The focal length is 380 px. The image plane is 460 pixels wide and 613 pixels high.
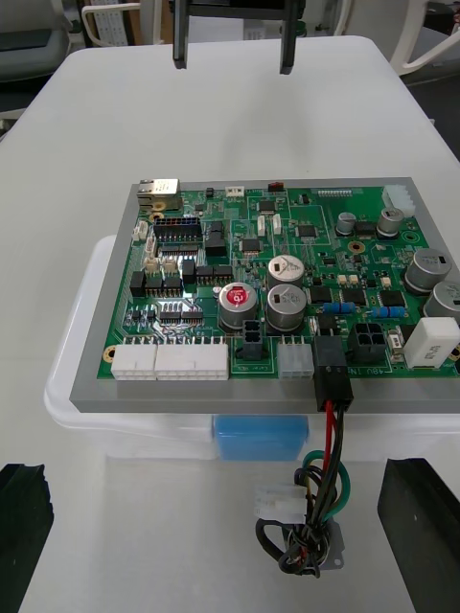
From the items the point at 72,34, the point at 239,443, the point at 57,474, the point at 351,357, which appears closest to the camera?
the point at 351,357

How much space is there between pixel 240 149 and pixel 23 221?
330mm

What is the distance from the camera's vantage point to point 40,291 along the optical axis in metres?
0.420

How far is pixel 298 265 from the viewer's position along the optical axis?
18.3 centimetres

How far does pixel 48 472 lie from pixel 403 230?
308mm

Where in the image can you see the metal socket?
[331,560]

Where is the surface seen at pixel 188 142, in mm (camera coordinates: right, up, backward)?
(-62, 263, -605)

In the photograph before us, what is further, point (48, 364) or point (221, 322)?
point (48, 364)

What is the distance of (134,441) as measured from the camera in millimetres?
253

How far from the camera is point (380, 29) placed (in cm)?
136.4

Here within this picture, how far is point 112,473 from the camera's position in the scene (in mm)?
289

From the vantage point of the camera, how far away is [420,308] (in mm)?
182

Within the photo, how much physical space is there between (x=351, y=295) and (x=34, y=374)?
0.304 m

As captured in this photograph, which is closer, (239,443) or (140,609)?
(239,443)

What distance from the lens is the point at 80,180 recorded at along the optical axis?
1.808 ft

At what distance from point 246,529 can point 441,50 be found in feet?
5.477

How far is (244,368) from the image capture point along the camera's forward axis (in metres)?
0.167

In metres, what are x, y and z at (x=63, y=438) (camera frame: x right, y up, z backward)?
(-0.135, -0.111, -0.309)
